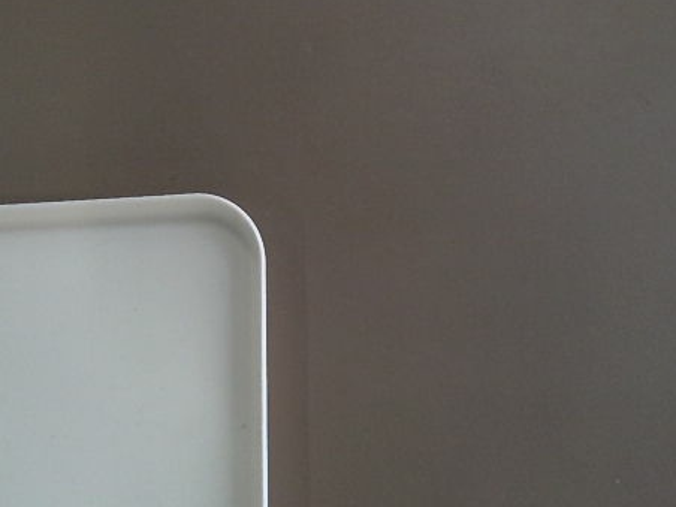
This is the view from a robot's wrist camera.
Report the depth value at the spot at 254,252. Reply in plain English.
33.3 centimeters from the camera.
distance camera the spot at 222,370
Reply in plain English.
About 32.9 centimeters from the camera.
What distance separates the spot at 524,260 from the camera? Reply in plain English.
Estimated at 32.4 centimeters.
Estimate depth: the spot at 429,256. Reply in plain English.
32.9 centimeters, roughly.
